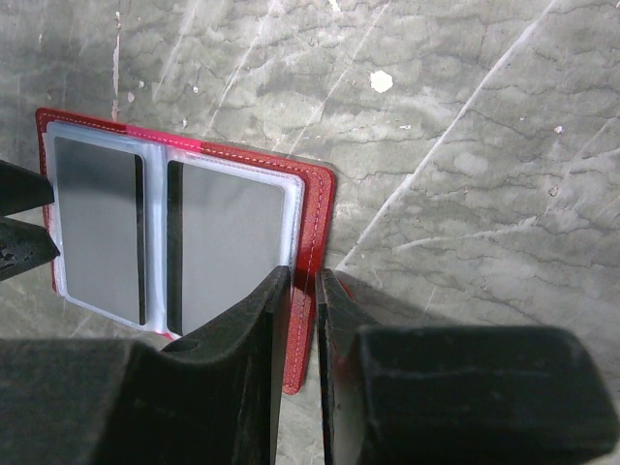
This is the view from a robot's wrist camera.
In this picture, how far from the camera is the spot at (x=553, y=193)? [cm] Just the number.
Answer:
11.5
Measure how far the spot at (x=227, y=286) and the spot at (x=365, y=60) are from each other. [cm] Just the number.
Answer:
10.5
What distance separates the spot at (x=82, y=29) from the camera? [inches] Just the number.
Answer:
6.6
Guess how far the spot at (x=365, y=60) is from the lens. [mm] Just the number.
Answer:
126
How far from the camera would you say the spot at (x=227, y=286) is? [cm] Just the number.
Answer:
16.5
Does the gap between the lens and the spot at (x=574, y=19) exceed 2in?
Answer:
yes
